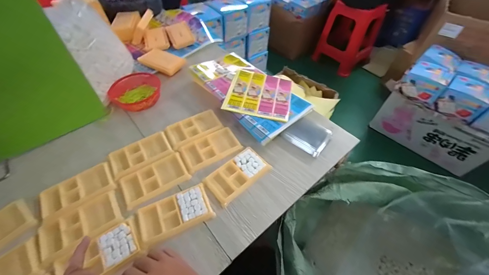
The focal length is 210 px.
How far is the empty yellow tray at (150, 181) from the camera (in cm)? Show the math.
Edges: (123, 197), (184, 164)
Physical size ≈ 15.0 cm
Size in pixels = √((184 - 123)² + (197 - 164)²) = 69 px
Depth = focal length × physical size / size in pixels = 210 × 15.0 / 69 = 45.7 cm
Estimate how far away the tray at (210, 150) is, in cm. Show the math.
Edges: (183, 162), (235, 136)
Physical size ≈ 13.8 cm
Size in pixels = √((235 - 183)² + (162 - 136)²) = 58 px
Depth = focal length × physical size / size in pixels = 210 × 13.8 / 58 = 50.0 cm
